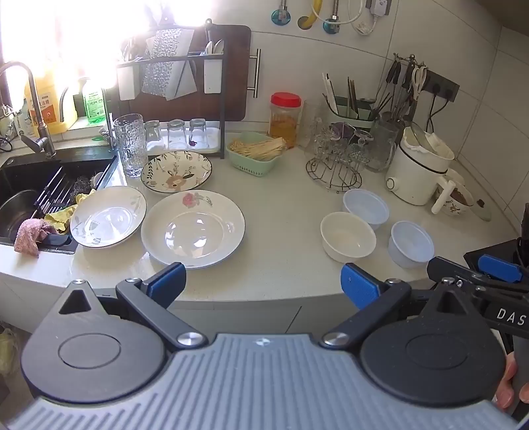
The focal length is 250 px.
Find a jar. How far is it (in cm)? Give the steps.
Pixel: (285, 119)
Edges: (269, 119), (299, 121)
Apparent size = sqrt((299 - 269)**2 + (121 - 119)**2) = 30 px
Actual size ~ 9.0 cm
Distance = focal length * actual size / apparent size = 250 * 9.0 / 30 = 75.0 cm
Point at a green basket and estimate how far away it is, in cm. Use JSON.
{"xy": [254, 153], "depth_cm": 62.3}
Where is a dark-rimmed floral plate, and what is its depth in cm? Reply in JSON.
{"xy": [176, 171], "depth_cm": 61.8}
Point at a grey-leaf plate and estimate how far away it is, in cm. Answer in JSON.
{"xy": [108, 216], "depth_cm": 48.2}
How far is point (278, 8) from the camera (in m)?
0.539
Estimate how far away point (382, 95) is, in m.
0.710
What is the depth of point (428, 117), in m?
0.818
